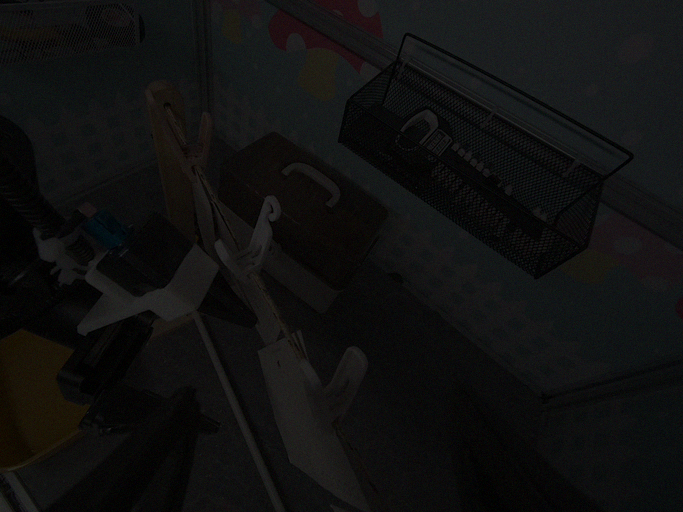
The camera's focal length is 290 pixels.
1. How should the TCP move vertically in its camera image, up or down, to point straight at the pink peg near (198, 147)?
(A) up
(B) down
A
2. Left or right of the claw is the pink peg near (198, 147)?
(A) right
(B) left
B
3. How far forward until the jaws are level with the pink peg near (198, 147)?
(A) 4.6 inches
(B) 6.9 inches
B
